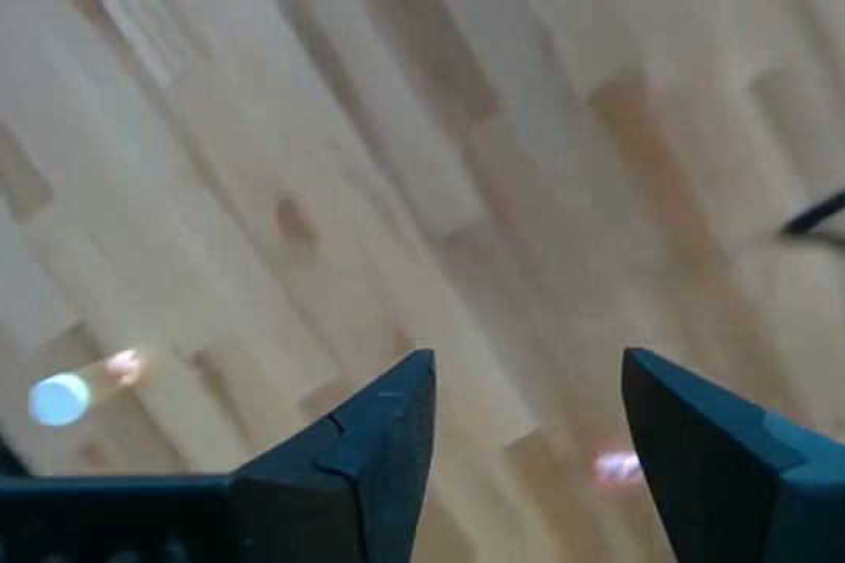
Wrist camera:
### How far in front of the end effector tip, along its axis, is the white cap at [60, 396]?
13.8 cm

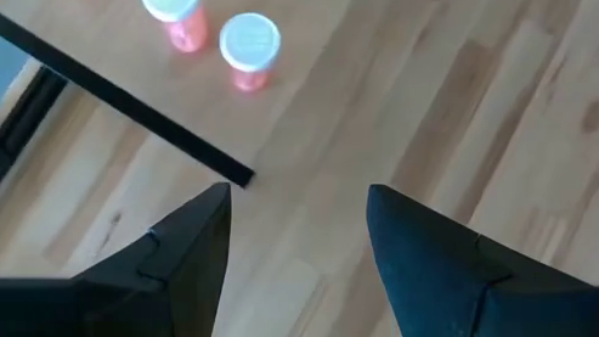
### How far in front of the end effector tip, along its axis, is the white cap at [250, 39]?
8.7 cm

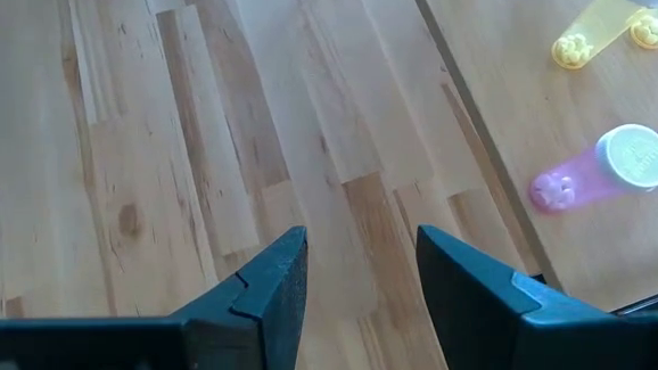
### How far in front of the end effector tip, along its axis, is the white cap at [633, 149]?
4.2 cm

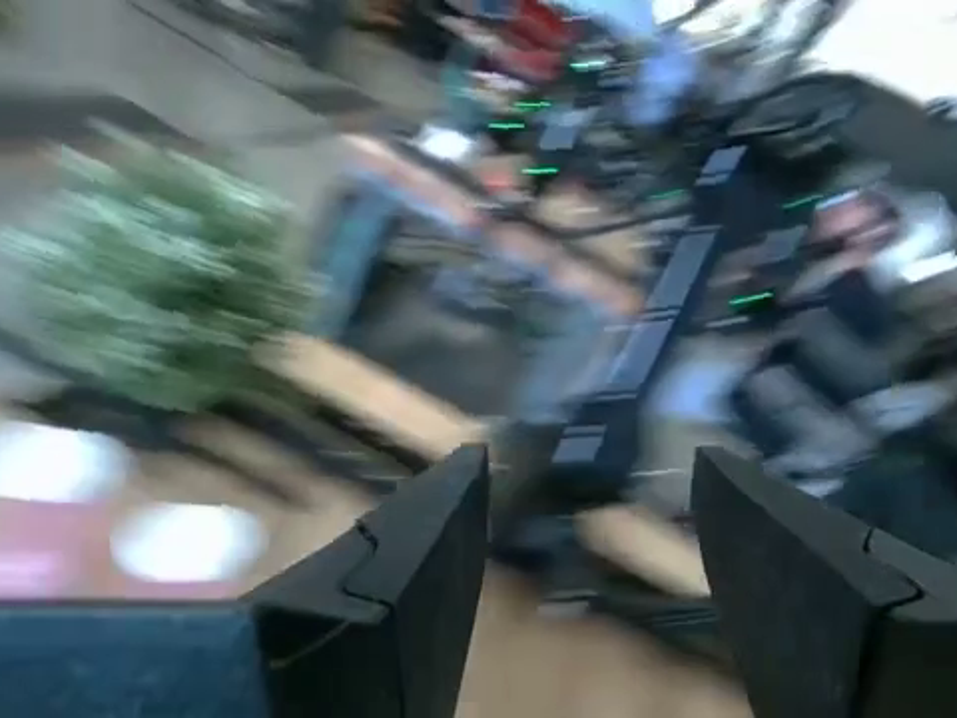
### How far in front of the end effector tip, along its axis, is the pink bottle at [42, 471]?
14.3 cm

